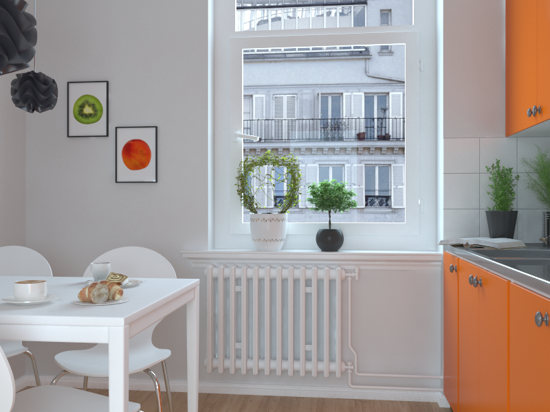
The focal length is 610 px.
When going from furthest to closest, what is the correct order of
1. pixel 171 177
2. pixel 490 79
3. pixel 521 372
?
1. pixel 171 177
2. pixel 490 79
3. pixel 521 372

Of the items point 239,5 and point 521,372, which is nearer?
point 521,372

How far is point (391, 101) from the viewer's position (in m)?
3.50

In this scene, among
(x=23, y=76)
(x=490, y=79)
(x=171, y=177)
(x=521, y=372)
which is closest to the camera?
(x=521, y=372)

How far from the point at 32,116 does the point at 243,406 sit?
2057mm

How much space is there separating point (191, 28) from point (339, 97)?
937 mm

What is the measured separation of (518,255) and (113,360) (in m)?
1.90

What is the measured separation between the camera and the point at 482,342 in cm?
231

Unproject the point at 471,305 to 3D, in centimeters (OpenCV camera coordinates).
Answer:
(80, 41, 250)

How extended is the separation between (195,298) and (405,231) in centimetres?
156

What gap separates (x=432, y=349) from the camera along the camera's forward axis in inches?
130

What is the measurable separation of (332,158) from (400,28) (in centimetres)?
84

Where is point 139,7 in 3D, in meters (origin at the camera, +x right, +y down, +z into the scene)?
(-0.78, -1.14, 3.49)

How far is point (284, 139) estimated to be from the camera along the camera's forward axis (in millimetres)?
3568

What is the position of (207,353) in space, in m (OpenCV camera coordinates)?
(-0.37, 0.81, 3.31)

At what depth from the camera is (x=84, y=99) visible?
3518mm

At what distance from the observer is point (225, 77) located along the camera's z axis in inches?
143

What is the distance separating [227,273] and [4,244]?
4.08ft

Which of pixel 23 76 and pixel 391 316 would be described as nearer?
pixel 23 76

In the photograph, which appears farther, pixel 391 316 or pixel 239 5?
pixel 239 5

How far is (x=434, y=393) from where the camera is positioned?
10.8 ft

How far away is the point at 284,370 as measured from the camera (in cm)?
331

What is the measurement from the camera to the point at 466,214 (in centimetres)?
321
